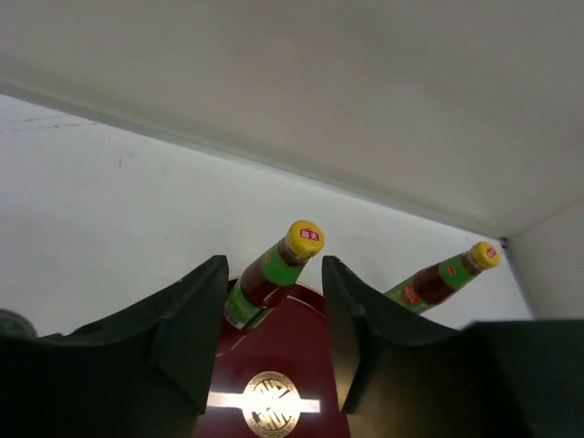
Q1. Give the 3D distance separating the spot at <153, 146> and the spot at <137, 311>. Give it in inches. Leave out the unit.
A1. 19.5

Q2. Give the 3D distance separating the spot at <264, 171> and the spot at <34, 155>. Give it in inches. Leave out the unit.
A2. 12.8

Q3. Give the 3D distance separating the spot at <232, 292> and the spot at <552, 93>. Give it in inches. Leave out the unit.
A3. 21.4

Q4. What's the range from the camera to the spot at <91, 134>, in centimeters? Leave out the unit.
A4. 49.8

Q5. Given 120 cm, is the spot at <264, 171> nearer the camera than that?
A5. Yes

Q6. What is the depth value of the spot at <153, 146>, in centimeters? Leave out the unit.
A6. 53.5

